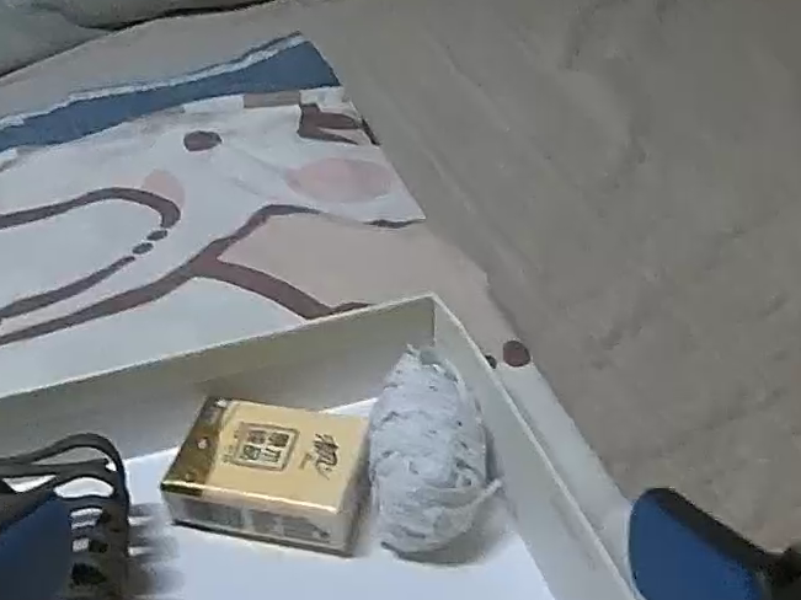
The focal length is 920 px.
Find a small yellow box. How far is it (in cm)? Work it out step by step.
Pixel: (252, 470)
Edge pixels: (176, 455), (364, 487)
Apparent size = √((364 − 176)² + (487 − 455)²) = 191 px
Physical size ≈ 7.7 cm
Distance = focal length × physical size ÷ apparent size = 920 × 7.7 ÷ 191 = 37.1 cm
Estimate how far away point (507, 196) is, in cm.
56.5
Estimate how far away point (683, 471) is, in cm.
39.4
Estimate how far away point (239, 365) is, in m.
0.39
